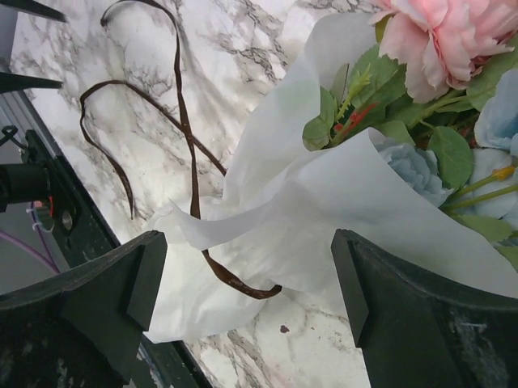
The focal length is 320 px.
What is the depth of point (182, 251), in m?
0.324
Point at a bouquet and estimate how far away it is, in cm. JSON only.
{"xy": [384, 121], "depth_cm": 19.0}
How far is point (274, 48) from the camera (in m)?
0.260
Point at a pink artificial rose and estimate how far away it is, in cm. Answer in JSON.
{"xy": [443, 38], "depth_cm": 13.8}
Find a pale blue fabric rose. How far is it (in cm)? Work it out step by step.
Pixel: (414, 165)
Edge pixels: (391, 139), (447, 195)
Size in the image = √((447 - 391)² + (195 - 139)²) = 79 px
Real size ≈ 4.0 cm
Distance = focal length × real size / size in the image = 320 × 4.0 / 79 = 16.2 cm
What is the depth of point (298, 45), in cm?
24.7
